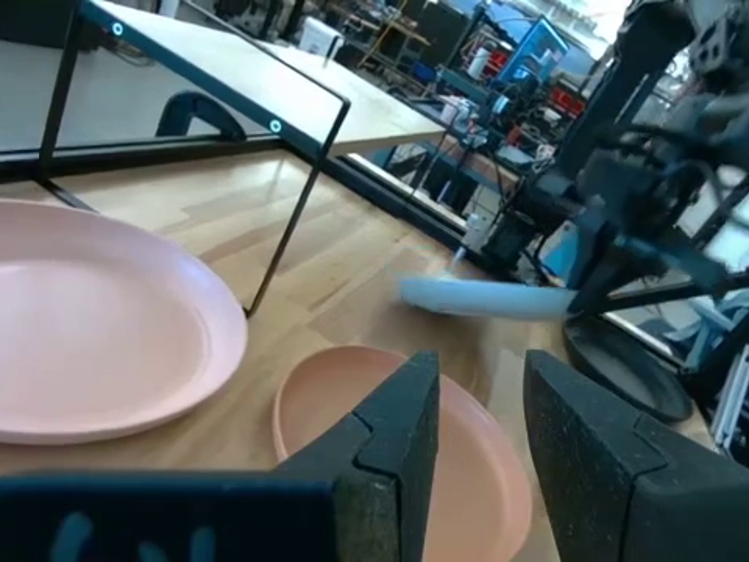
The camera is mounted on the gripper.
Quick one: lateral offset from the jaws to the pink plate near (92,327)?
=> left: 0.226 meters
Along the approach direction, how far must the gripper still advance to reach the pink plate near (92,327)?
=> ~0.184 meters
